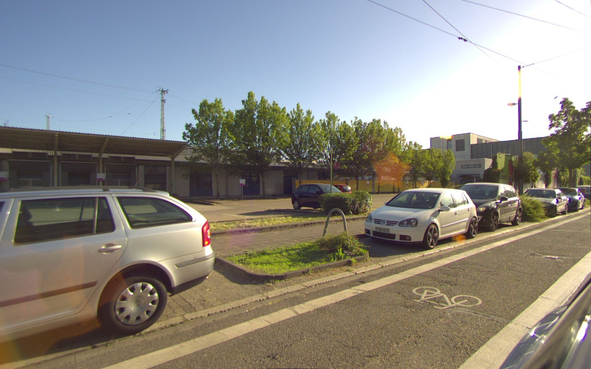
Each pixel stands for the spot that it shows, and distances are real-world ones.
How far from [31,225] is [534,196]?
18573 mm

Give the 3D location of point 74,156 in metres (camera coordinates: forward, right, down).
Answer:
(24.40, -17.30, -1.86)

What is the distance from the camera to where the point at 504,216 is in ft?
36.6

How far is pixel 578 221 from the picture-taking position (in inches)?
499

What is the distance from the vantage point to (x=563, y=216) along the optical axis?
15.5 m

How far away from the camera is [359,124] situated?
3970 centimetres

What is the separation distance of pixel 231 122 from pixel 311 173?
1681 centimetres

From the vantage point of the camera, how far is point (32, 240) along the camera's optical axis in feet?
12.4

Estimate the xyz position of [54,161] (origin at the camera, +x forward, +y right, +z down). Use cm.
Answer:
(2388, -1856, -143)

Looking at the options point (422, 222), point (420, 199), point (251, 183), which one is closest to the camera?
point (422, 222)

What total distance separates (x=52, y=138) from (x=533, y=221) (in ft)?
97.5

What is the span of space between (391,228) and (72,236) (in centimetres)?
642

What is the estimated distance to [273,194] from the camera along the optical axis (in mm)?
37474

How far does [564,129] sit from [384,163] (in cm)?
1947

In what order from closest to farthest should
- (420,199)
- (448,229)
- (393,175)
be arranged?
(448,229), (420,199), (393,175)

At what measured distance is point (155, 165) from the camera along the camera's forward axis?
95.4ft

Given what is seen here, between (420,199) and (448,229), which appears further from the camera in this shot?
(420,199)

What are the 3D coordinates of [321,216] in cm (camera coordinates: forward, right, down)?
(1152, 114, 128)

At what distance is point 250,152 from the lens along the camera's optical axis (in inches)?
1272

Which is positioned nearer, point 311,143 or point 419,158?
point 311,143

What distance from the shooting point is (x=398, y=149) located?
42341mm

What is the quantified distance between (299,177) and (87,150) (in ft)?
66.7

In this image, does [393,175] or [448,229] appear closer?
[448,229]
